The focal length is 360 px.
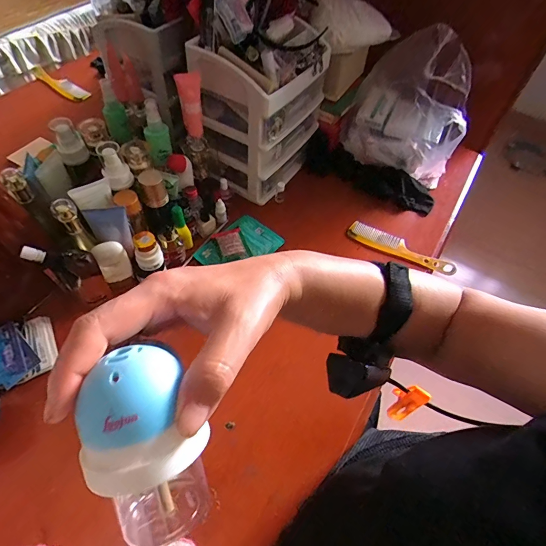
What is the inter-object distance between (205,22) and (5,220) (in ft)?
1.42

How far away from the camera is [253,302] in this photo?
0.646 feet

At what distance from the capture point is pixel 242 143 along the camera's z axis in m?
0.68

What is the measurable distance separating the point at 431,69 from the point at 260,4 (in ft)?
1.34

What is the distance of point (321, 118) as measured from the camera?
826 millimetres

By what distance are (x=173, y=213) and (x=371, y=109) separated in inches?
19.63

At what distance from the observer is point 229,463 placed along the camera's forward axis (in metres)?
0.49

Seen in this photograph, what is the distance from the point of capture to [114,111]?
2.037 feet

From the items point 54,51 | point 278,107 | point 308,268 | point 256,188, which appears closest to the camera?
point 308,268

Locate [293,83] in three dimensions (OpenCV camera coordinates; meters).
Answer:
(0.036, -0.332, 0.634)

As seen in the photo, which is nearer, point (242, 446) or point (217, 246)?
point (242, 446)

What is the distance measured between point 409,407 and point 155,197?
0.48 metres

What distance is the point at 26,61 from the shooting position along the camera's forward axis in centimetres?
176.9

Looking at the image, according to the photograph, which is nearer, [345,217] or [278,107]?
[278,107]

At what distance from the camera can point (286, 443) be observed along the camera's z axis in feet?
1.61

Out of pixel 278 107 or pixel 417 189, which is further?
pixel 417 189

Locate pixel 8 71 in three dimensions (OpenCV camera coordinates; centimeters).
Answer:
(-126.7, -96.6, 173.7)

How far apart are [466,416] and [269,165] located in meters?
0.53

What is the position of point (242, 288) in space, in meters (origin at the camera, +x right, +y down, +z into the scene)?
(-0.017, 0.009, 0.202)

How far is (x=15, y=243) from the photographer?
19.83 inches

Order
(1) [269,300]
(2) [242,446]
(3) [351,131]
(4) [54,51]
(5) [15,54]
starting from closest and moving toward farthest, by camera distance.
(1) [269,300] < (2) [242,446] < (3) [351,131] < (5) [15,54] < (4) [54,51]

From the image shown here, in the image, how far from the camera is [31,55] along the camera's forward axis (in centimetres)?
180.7

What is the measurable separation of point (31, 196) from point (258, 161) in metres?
0.38
